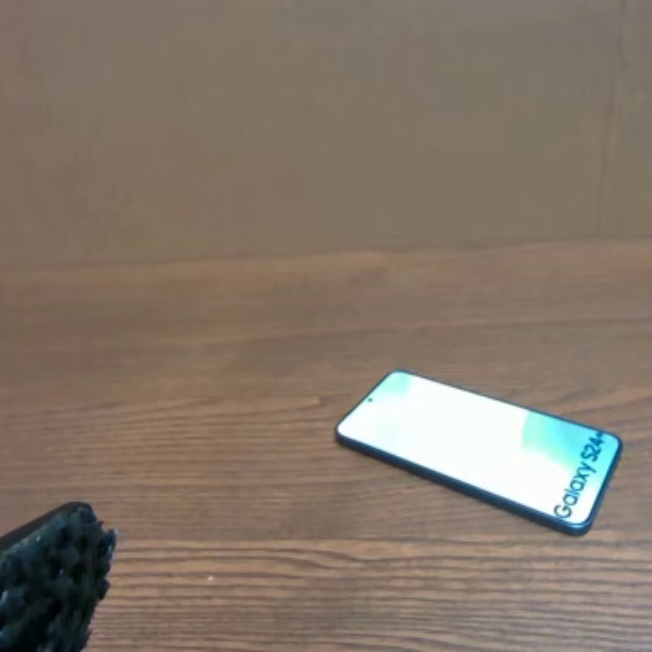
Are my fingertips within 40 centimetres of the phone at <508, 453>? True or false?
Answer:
True
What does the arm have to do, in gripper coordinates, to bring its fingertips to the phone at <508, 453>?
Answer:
Right by 6.6 centimetres, down by 13.9 centimetres, forward by 19.8 centimetres
